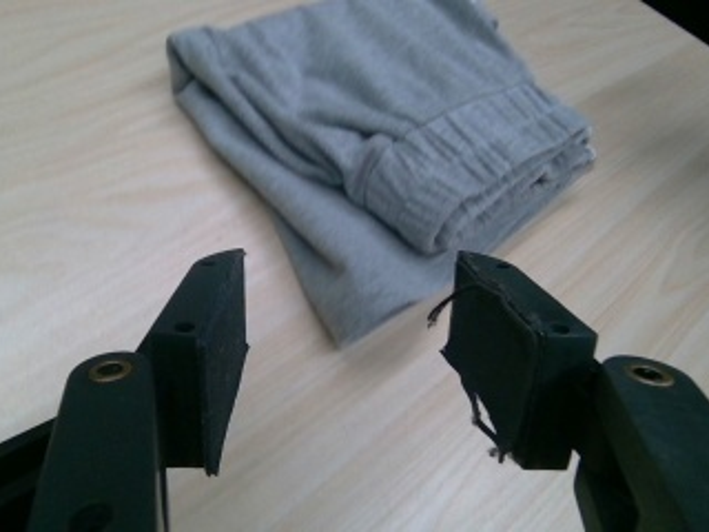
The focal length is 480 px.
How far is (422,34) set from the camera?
0.305 meters

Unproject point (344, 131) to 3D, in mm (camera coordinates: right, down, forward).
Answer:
(-6, -66, 237)

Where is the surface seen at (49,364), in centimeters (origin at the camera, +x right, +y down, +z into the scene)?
(-11.0, 3.6, 16.3)

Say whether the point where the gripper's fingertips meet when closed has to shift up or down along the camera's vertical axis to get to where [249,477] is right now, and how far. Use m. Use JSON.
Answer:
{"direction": "down", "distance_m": 0.066}

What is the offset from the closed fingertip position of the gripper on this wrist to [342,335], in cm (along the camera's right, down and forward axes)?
(-0.4, 2.1, 8.3)

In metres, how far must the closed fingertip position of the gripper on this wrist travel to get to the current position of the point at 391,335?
0.103

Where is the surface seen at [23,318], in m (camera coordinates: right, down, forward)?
(-0.125, 0.020, 0.169)

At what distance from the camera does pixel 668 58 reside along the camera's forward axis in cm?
45.8

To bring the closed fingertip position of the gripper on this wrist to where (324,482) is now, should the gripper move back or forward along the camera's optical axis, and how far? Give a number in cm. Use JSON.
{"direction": "forward", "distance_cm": 5.7}

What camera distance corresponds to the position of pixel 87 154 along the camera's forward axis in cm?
21.8

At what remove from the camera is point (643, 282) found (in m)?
0.281

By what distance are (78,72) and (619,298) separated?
31.4cm

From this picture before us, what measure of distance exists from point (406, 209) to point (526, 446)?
0.473ft

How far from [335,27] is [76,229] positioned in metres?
0.195

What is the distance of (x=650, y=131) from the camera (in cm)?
37.5

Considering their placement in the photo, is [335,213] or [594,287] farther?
[594,287]

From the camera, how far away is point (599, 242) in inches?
11.35

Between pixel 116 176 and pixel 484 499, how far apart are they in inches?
8.22

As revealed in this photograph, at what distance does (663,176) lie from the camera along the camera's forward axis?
0.346 metres

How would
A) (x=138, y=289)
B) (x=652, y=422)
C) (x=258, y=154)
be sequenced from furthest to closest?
(x=258, y=154) → (x=138, y=289) → (x=652, y=422)

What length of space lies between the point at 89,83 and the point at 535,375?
26.3 cm

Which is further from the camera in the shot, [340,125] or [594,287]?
[594,287]

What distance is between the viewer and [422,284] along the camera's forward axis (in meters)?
0.208

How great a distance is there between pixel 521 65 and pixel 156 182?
0.233 metres

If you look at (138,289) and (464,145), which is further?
(464,145)

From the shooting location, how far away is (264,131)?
0.235 metres

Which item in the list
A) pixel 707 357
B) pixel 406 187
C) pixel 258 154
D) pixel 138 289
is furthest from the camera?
pixel 707 357
